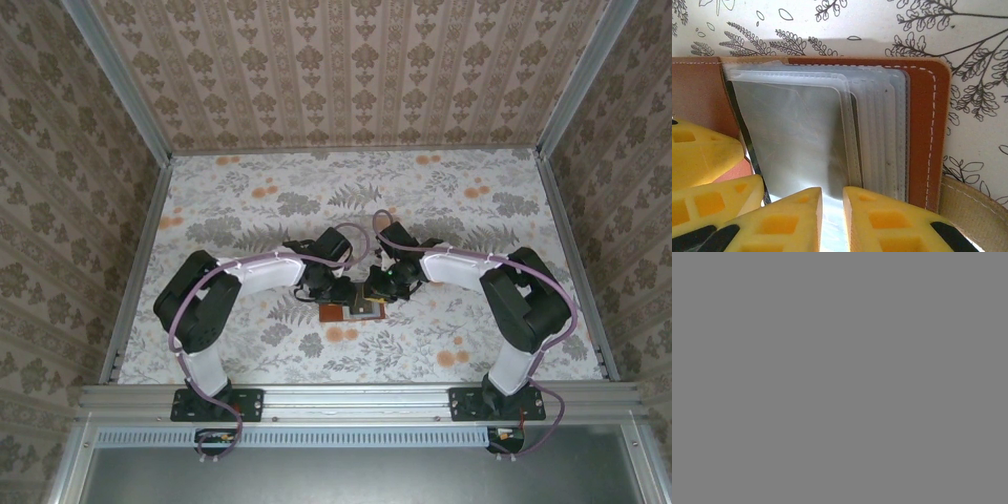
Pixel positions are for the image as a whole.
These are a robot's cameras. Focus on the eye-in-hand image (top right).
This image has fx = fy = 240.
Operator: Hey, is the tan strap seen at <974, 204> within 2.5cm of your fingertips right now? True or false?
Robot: False
